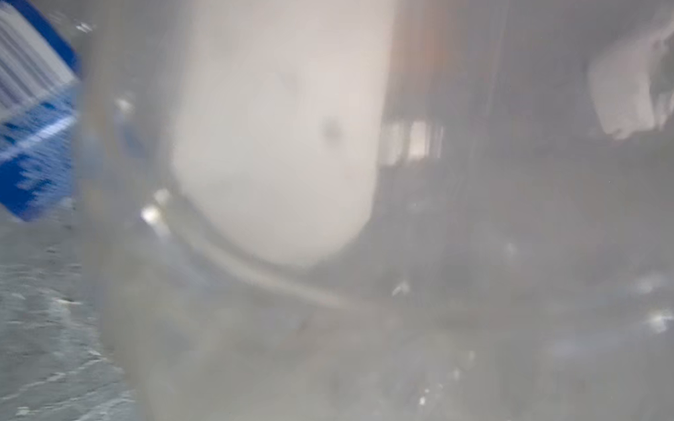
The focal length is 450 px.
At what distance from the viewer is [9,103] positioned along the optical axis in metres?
0.155

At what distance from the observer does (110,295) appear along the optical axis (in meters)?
0.211

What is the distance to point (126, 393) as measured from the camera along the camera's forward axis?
0.210 m

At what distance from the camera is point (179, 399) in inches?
8.57

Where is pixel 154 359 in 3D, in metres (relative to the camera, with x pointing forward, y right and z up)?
(0.215, -0.076, -0.062)

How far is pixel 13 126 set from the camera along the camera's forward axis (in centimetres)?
15.6

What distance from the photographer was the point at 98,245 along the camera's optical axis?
0.212 m

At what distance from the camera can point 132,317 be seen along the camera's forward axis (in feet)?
0.702

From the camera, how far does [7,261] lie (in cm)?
19.9

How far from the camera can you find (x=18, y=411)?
0.641ft

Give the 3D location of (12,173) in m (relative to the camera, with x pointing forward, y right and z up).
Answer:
(0.157, -0.089, 0.008)
